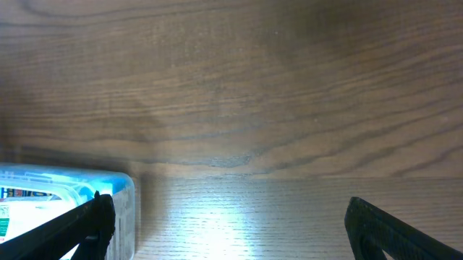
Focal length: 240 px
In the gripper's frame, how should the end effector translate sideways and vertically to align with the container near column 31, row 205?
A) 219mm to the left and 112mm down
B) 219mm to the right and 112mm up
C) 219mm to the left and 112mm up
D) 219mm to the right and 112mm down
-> A
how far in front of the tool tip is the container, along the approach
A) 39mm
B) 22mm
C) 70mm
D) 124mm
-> D
